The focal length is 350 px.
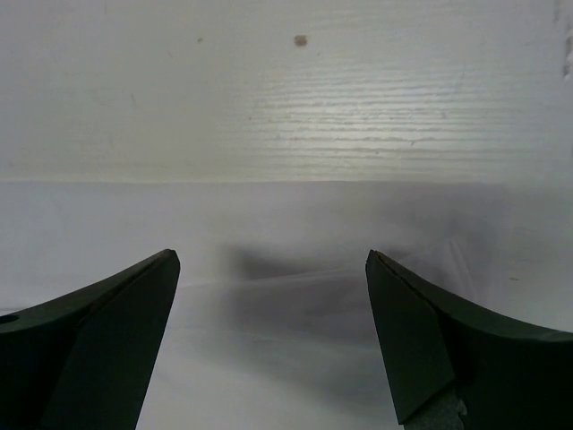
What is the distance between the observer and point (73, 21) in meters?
0.205

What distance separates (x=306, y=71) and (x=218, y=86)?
48 millimetres

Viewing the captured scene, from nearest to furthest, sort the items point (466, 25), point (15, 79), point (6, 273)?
point (466, 25)
point (15, 79)
point (6, 273)

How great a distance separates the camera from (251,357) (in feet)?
0.659

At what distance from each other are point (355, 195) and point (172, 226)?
10.7cm

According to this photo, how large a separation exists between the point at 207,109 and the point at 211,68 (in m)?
0.021

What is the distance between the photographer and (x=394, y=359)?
0.375ft

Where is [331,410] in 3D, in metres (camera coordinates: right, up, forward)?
(0.025, -0.104, 0.190)

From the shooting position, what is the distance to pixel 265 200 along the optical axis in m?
0.184

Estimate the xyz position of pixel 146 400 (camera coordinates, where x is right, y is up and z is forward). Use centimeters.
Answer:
(-9.3, -12.0, 23.0)

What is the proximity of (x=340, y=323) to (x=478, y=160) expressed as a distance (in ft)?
0.333

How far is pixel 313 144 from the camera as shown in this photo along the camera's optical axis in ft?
0.566

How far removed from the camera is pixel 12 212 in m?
0.242

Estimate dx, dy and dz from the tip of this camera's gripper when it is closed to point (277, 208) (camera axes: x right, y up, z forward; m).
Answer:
(0.002, 0.023, 0.034)

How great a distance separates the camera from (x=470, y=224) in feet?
0.513

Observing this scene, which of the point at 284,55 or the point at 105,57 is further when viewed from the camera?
the point at 105,57

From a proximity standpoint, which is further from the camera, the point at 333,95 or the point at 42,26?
the point at 42,26

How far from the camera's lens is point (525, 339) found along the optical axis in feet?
0.191

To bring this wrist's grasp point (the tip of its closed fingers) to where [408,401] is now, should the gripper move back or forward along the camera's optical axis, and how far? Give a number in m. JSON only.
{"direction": "back", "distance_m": 0.048}

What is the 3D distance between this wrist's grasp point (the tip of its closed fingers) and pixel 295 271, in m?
0.039

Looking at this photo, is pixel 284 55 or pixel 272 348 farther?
pixel 272 348

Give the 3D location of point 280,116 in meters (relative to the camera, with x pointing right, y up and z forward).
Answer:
(-0.003, 0.052, 0.176)

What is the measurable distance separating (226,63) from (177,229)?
9.5 centimetres

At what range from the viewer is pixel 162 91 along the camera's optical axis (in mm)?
194

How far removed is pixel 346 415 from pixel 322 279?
77mm

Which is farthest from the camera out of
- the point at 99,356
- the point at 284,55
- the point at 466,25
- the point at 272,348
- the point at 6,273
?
the point at 6,273

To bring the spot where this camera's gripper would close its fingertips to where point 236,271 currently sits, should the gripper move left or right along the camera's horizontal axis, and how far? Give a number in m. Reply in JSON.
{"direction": "left", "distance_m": 0.022}
